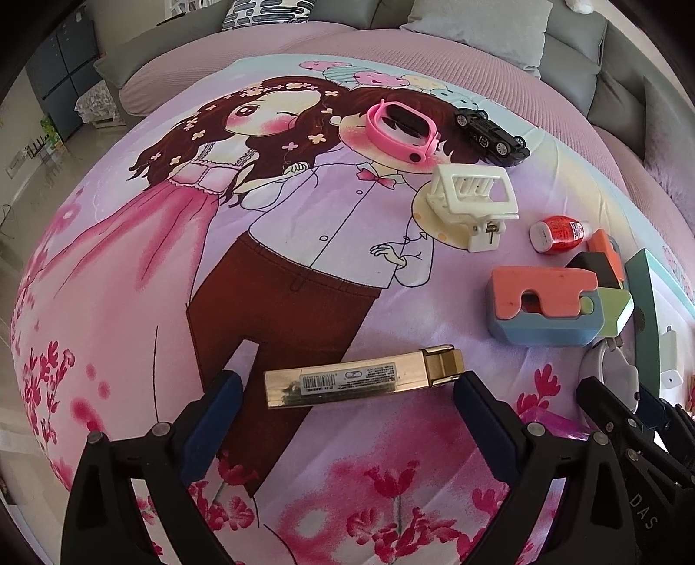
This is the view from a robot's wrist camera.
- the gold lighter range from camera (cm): 10
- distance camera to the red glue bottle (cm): 13
